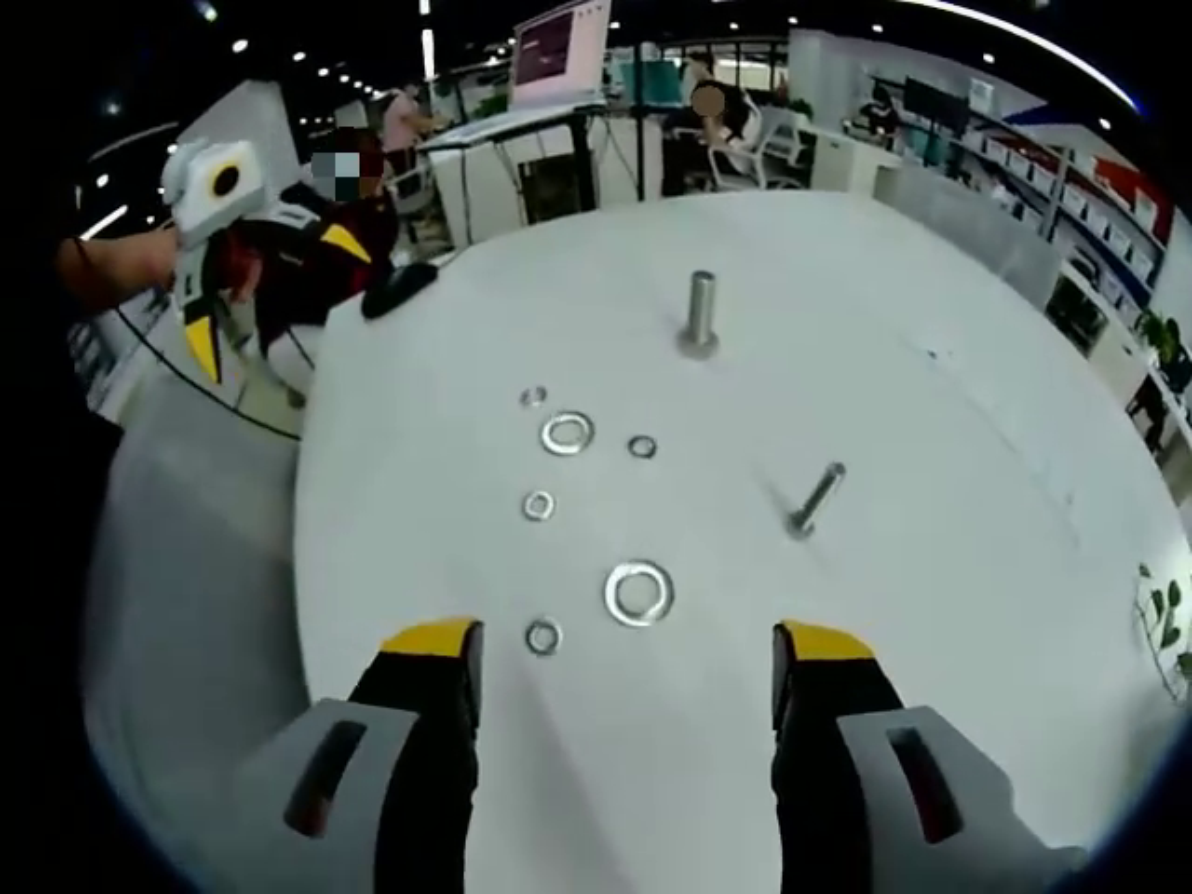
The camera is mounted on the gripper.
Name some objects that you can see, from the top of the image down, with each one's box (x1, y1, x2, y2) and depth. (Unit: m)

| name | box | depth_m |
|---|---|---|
| white office chair | [708, 108, 801, 192] | 2.544 |
| white office chair | [386, 160, 436, 244] | 2.182 |
| black computer mouse | [361, 263, 438, 320] | 0.388 |
| metal bolt | [678, 270, 719, 359] | 0.284 |
| metal washer | [540, 412, 594, 456] | 0.255 |
| metal washer | [628, 436, 657, 460] | 0.248 |
| metal bolt | [788, 462, 846, 540] | 0.198 |
| metal washer | [522, 490, 555, 522] | 0.228 |
| metal washer | [603, 561, 674, 628] | 0.194 |

